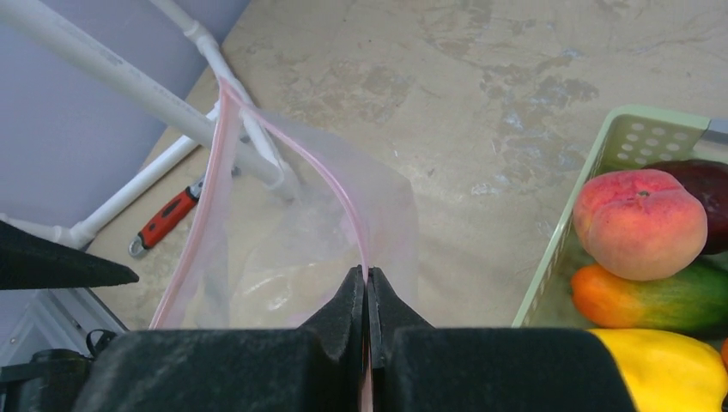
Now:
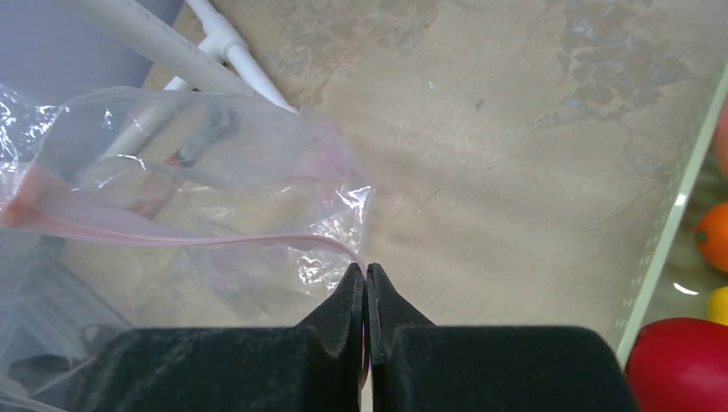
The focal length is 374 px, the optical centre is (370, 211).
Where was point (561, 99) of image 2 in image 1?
[492, 174]
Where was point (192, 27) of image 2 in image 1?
[212, 84]
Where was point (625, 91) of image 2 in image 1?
[539, 172]
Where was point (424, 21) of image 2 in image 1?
[396, 101]
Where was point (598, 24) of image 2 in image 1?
[525, 118]
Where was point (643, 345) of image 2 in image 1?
hidden
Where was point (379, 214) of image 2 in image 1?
[345, 254]
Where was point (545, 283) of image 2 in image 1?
[467, 320]
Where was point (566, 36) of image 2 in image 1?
[500, 125]
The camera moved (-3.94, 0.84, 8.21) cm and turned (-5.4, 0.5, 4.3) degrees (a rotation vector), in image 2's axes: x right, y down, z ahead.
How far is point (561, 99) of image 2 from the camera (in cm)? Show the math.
Match in image 1: (492, 174)
Lens distortion: small
Without the rotation = (492, 174) rotated by (5.4, -0.5, -4.3) degrees = (486, 129)
Shift in x = 486 − 561 = -75 px
Pixels from centre = 486 − 370 = 116 px
Depth = (focal length × move right − pixels from centre × move ahead) / shift = (374 × (-3.94) − 116 × 8.21) / (-75) = (-1473.56 − 952.36) / (-75) = -2425.92 / (-75) = 32.3 cm
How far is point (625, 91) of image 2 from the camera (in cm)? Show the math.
Match in image 1: (539, 172)
Lens distortion: small
Without the rotation = (539, 172) rotated by (5.4, -0.5, -4.3) degrees = (533, 123)
Shift in x = 533 − 625 = -92 px
Pixels from centre = 533 − 370 = 163 px
Depth = (focal length × move right − pixels from centre × move ahead) / shift = (374 × (-3.94) − 163 × 8.21) / (-92) = (-1473.56 − 1338.23) / (-92) = -2811.79 / (-92) = 30.6 cm
